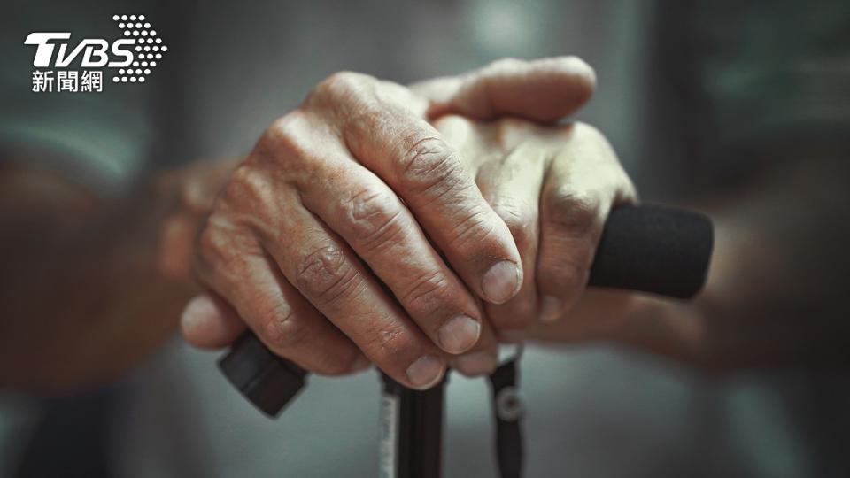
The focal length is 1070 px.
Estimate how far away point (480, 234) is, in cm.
28.7
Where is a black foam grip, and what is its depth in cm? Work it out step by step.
Position in the image: (615, 262)
Edges: (233, 382), (711, 234)
Apparent size = √((711 - 233)² + (382 - 234)²) = 500 px
Actual size ≈ 14.5 cm
Distance = focal length × actual size / apparent size = 1070 × 14.5 / 500 = 31.0 cm
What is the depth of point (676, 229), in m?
0.306
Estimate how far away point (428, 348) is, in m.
0.300
